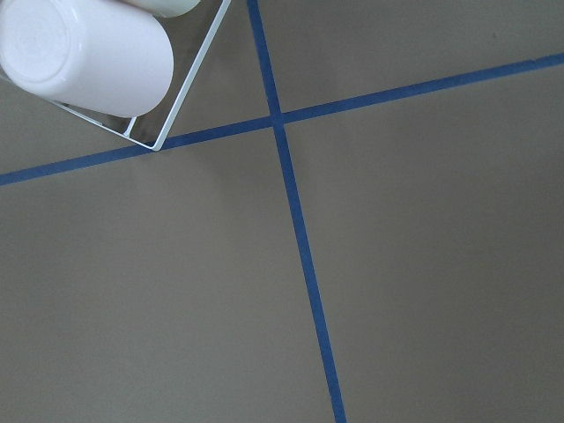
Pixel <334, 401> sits 37 centimeters from the camera.
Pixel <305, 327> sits 37 centimeters from the camera.
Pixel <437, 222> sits 37 centimeters from the camera.
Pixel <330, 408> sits 37 centimeters from the camera.
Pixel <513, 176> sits 37 centimeters from the camera.
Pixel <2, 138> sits 38 centimeters from the camera.
